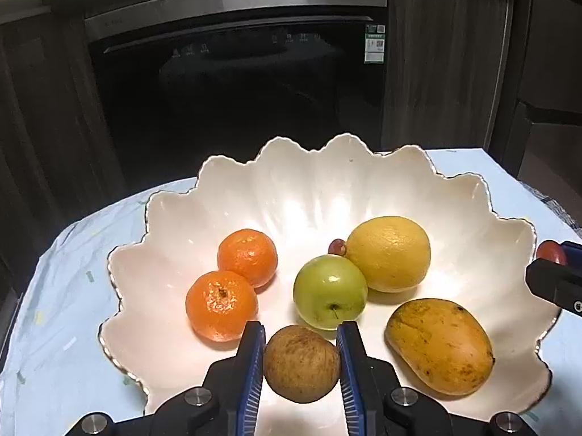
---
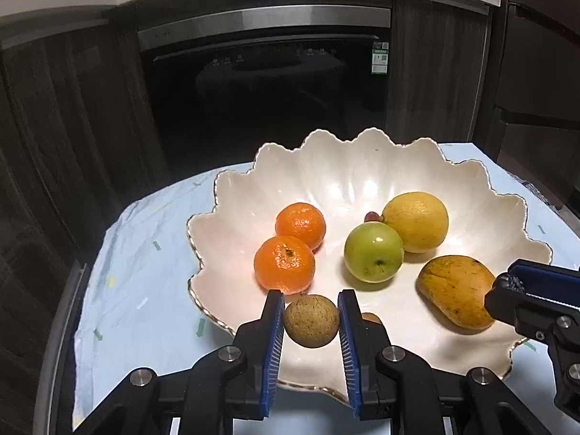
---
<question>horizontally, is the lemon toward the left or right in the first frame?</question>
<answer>right</answer>
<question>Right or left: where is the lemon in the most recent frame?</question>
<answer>right</answer>
